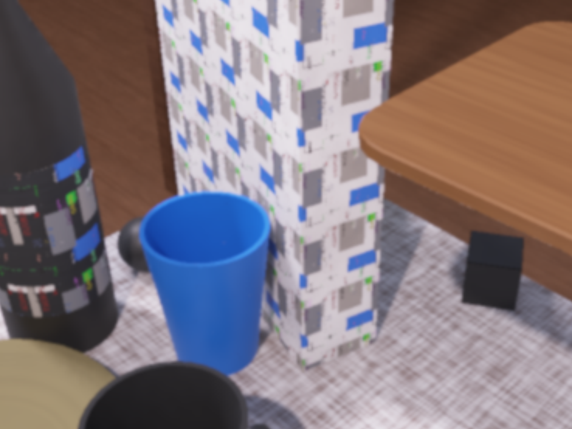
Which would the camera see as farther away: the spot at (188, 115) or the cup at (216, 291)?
The spot at (188, 115)

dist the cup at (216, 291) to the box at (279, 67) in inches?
5.7 inches

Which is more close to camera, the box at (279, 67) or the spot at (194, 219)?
The box at (279, 67)

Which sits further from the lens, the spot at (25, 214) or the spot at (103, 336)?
The spot at (103, 336)

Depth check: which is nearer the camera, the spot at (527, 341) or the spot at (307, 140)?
The spot at (307, 140)

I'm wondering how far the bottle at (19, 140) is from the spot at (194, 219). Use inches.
5.0 inches

